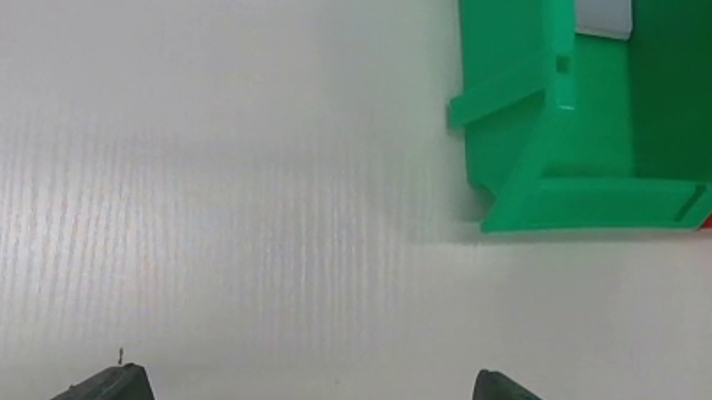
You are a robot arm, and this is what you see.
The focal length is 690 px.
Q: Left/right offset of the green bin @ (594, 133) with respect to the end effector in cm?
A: right by 13.4
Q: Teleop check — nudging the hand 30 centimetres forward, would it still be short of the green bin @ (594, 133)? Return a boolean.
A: False
